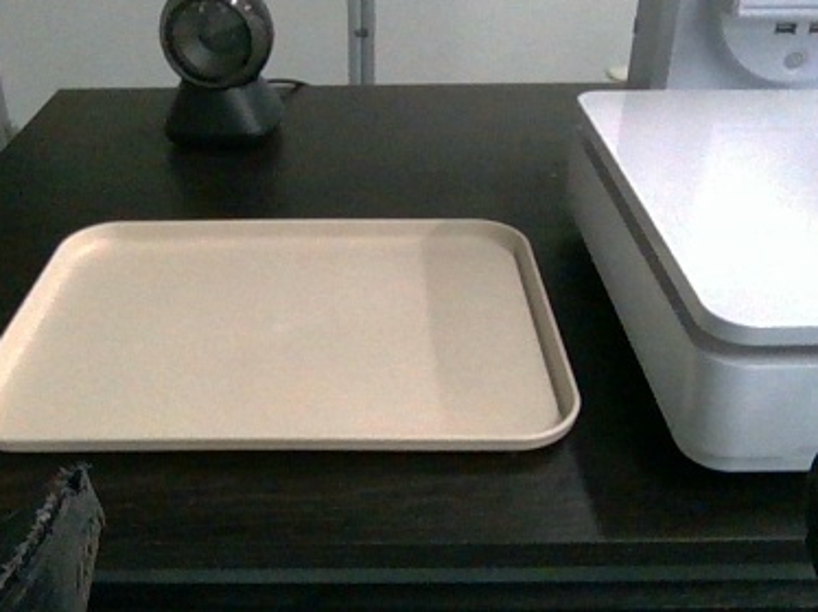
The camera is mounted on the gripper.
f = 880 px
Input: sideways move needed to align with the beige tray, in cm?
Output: From here, 11.4 centimetres left.
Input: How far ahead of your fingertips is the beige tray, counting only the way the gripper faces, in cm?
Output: 33.9 centimetres more.
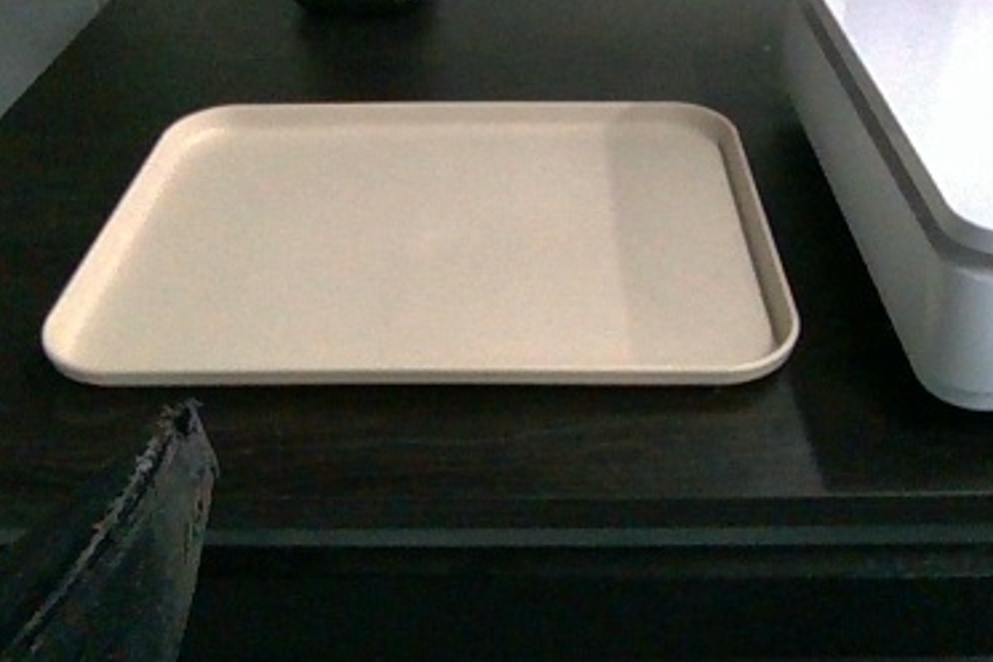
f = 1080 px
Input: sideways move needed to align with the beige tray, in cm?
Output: From here, 12.2 centimetres left.
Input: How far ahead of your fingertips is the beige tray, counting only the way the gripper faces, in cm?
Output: 33.7 centimetres more.
